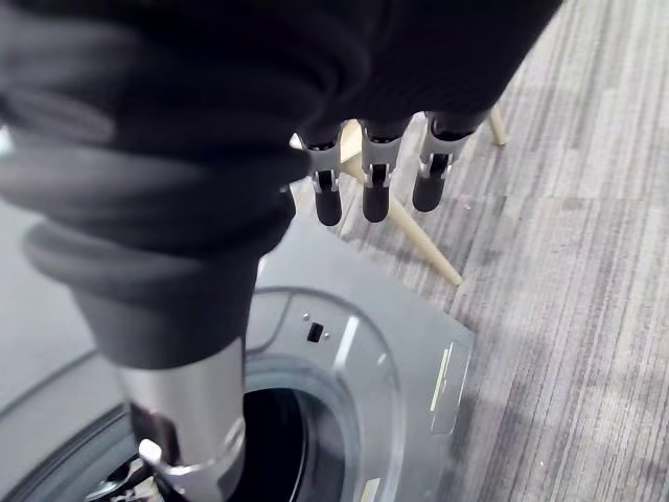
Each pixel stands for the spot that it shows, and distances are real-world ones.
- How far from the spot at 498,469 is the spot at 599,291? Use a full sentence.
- In the real scene, the spot at 599,291 and the spot at 498,469 are separated by 315 mm, point to point.
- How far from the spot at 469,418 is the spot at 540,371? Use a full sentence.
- In the real scene, the spot at 540,371 and the spot at 469,418 are separated by 135 mm, point to point.
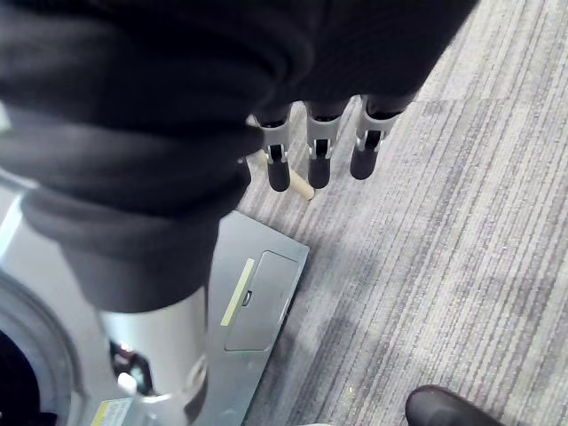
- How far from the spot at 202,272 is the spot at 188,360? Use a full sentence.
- In the real scene, the spot at 188,360 and the spot at 202,272 are separated by 29 mm, point to point.
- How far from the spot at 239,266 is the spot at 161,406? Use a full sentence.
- In the real scene, the spot at 161,406 and the spot at 239,266 are separated by 262 mm, point to point.
